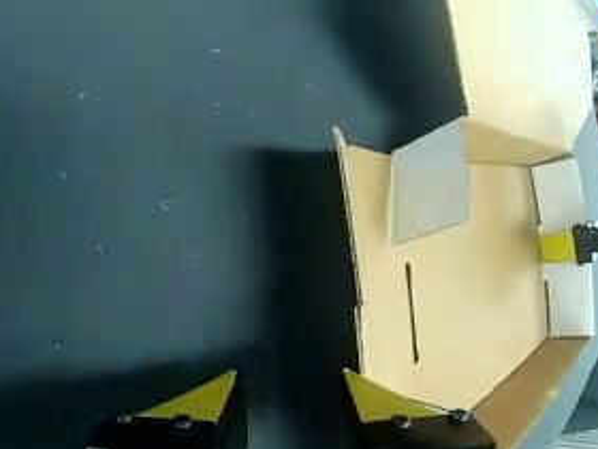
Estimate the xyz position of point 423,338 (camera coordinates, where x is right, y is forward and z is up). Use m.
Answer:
(0.057, 0.194, -0.052)

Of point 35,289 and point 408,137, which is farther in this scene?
point 408,137

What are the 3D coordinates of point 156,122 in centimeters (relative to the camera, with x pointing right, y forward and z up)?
(-3.9, 11.8, 2.8)

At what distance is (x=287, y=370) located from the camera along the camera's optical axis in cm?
14.1

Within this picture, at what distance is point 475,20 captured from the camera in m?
0.153

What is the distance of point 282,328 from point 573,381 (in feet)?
1.361

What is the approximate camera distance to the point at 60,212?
0.323 ft

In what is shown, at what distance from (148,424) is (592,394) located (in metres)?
1.331

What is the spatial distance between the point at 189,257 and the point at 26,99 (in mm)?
61

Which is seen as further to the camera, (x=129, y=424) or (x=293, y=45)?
(x=293, y=45)

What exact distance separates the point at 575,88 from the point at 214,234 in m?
0.289

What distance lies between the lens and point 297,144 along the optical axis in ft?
0.501

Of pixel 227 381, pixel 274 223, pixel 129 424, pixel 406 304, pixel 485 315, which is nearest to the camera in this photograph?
pixel 129 424

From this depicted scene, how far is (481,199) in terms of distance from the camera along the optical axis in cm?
24.5

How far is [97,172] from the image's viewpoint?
10.6 cm

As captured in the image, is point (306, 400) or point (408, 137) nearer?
point (306, 400)

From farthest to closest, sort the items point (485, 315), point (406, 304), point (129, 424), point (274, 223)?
point (485, 315) > point (406, 304) > point (274, 223) > point (129, 424)

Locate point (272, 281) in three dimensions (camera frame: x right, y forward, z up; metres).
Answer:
(-0.008, 0.141, -0.018)

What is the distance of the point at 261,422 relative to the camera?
132 mm

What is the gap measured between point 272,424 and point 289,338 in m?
0.029

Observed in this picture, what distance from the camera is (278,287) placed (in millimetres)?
142

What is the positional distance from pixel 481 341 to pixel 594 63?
429.5 cm

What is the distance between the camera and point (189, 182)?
124mm
